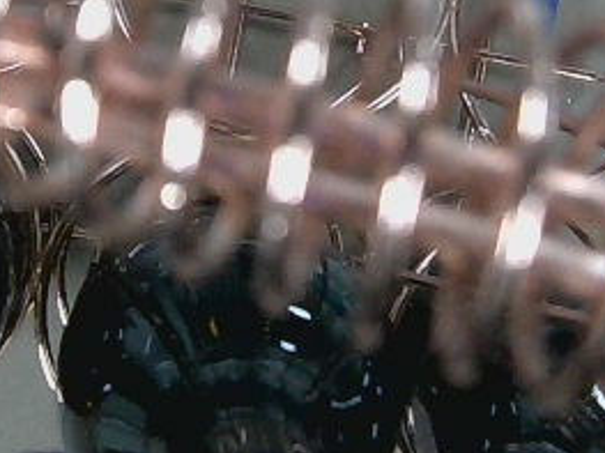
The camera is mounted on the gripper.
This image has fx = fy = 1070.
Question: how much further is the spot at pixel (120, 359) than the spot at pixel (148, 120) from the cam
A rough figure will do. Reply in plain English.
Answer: Estimated 15 centimetres.

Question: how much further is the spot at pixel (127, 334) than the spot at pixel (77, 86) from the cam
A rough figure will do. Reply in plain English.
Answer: Estimated 15 centimetres.

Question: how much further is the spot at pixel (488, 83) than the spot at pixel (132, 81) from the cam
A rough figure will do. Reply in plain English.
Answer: Estimated 32 centimetres.

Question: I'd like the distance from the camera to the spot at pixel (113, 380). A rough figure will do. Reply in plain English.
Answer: Estimated at 21 centimetres.

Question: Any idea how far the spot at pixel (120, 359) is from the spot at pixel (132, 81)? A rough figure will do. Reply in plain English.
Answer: Roughly 16 centimetres in a straight line.

